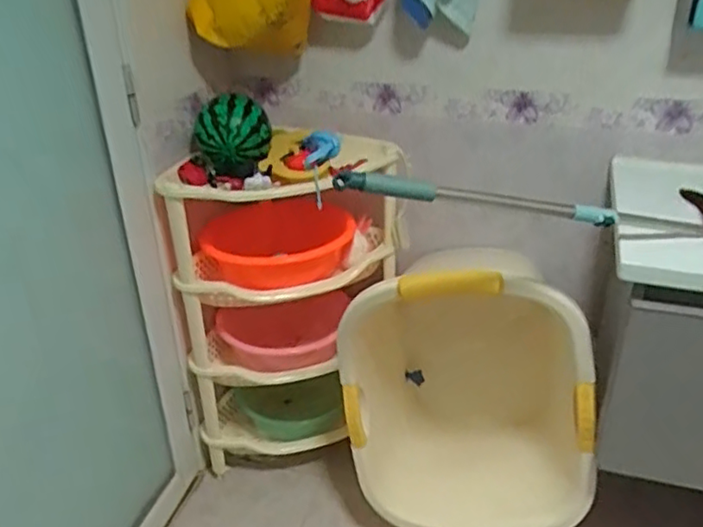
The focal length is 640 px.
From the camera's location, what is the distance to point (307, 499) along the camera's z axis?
1499mm

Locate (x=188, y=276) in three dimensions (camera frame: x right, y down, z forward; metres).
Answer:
(-0.340, 0.028, 1.338)

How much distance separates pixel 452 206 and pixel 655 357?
0.488 meters

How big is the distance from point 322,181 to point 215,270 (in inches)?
12.17

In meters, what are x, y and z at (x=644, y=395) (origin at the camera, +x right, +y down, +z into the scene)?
(0.487, 0.219, 1.065)

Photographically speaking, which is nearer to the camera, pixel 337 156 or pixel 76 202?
pixel 76 202

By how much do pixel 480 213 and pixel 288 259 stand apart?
41.8 cm

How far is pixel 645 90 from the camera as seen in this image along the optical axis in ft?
4.165

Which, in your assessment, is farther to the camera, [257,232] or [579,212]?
[257,232]

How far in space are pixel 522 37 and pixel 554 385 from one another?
0.807m

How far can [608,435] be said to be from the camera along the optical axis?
3.669ft

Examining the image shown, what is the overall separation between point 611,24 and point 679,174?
312 mm

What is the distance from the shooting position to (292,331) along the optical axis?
1.435 m

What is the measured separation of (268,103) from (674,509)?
1.240 meters

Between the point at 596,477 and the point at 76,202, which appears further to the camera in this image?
the point at 596,477

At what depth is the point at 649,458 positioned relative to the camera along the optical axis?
1.114 metres

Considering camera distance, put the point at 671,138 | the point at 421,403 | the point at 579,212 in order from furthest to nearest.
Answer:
1. the point at 421,403
2. the point at 671,138
3. the point at 579,212

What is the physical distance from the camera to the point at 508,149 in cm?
136.6

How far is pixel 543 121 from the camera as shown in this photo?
1.327 meters

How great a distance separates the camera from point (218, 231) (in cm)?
139.6

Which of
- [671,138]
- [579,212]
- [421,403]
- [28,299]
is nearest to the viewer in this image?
[579,212]

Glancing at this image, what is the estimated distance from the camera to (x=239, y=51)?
4.031 feet

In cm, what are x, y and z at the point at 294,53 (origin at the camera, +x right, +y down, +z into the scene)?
(-11.5, -42.1, 128.4)
